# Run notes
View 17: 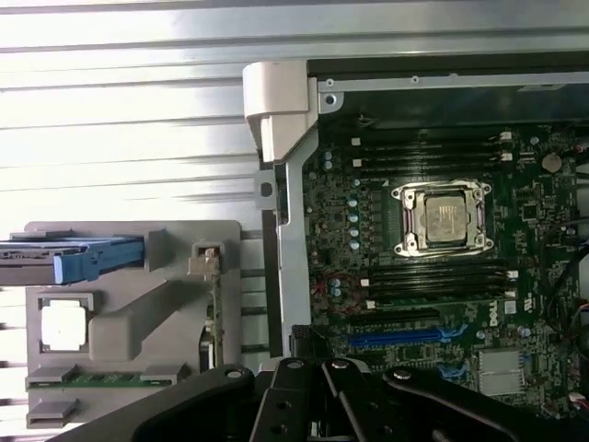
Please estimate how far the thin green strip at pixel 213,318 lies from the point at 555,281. 34.2 cm
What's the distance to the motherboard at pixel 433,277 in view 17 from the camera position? 36.3 cm
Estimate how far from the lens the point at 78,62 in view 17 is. 36.9 cm
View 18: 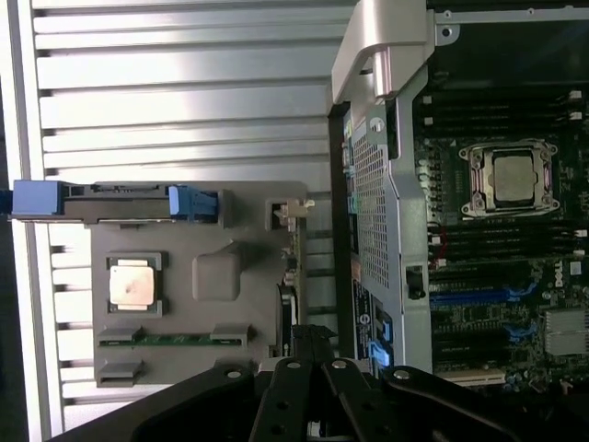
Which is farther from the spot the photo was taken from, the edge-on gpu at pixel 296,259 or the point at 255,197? The point at 255,197
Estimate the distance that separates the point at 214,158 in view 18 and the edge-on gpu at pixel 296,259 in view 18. 14.7 cm
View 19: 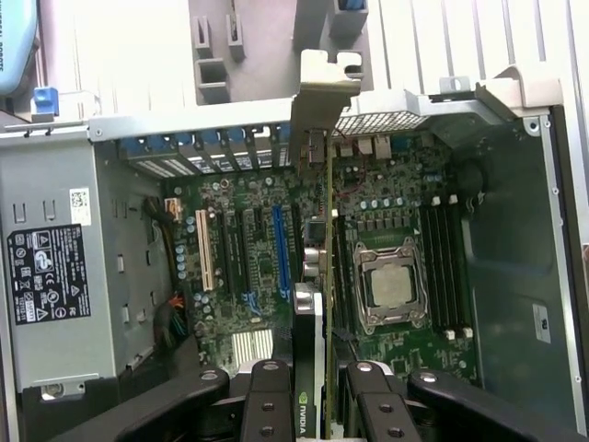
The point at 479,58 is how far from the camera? 44.1 cm
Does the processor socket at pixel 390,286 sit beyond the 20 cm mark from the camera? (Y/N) Y
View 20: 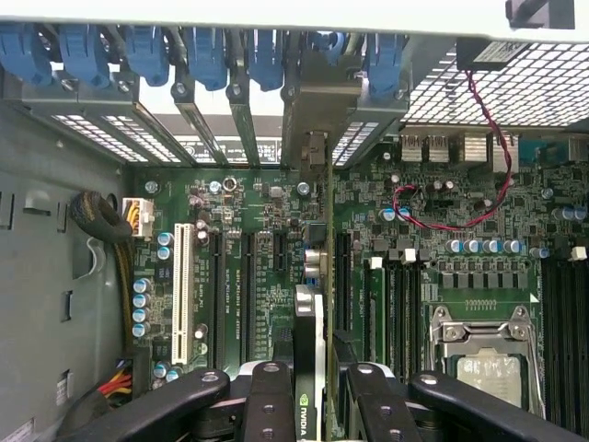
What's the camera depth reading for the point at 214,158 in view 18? 37.4 cm
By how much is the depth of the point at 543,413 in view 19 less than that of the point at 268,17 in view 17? 6.9 cm
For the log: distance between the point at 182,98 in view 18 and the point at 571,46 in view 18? 33.7 cm
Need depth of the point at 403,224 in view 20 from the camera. 24.4 cm
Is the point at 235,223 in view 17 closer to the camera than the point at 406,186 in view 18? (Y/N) N
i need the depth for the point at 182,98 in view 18 37.2 cm
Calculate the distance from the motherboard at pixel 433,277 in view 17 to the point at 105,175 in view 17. 35.2 cm
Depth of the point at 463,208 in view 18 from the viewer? 36.2 cm
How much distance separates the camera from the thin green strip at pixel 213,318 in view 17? 29.6 cm
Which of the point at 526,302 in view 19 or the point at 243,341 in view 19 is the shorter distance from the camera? The point at 526,302 in view 19
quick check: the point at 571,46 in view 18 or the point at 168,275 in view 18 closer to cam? The point at 571,46 in view 18
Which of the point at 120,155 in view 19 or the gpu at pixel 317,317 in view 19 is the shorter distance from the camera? The gpu at pixel 317,317 in view 19
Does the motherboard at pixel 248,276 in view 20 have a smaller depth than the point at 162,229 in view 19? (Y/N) Y
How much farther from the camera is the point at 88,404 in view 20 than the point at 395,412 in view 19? 9.5 cm
